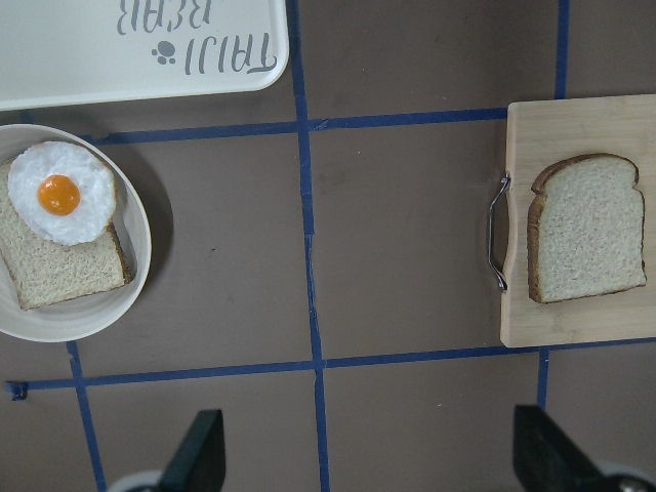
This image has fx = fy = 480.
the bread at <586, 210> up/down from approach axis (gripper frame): 0.063m up.
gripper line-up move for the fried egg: 0.241m left / 0.077m up.
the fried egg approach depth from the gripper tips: 0.249m.
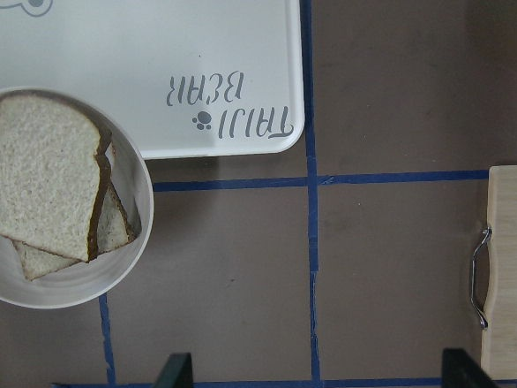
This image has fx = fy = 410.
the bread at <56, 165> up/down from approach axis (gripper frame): 0.078m up.
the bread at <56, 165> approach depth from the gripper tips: 0.171m.
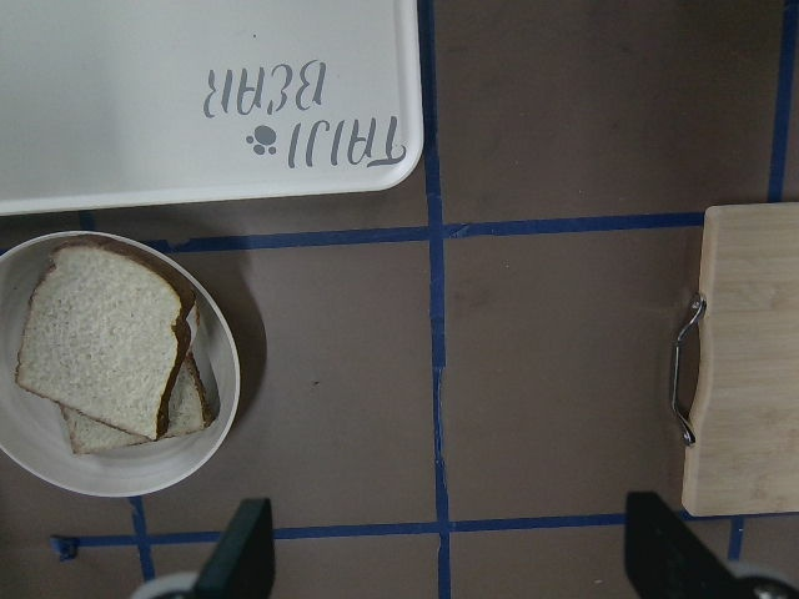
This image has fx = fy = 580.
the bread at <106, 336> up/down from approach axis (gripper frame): 0.011m up.
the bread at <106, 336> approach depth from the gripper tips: 0.228m.
